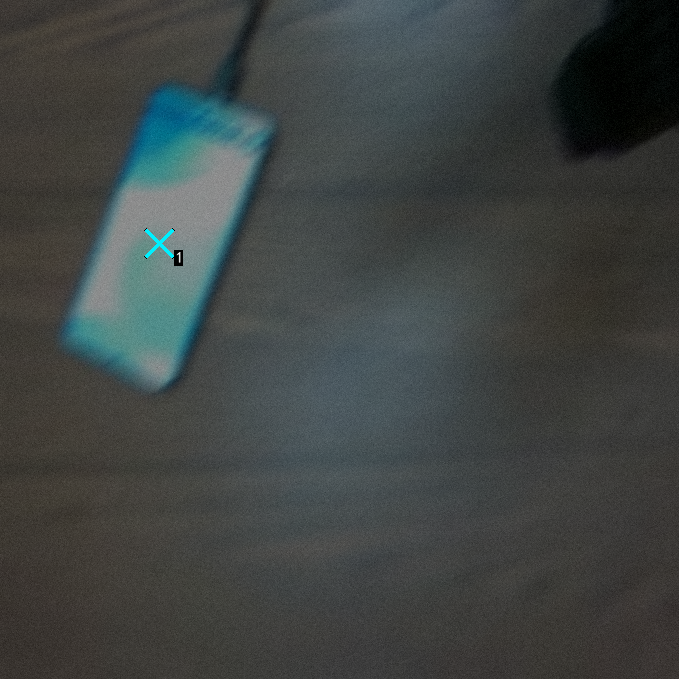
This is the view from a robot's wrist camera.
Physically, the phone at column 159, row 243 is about 15.7 centimetres in length.
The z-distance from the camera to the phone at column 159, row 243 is 34.0 centimetres.
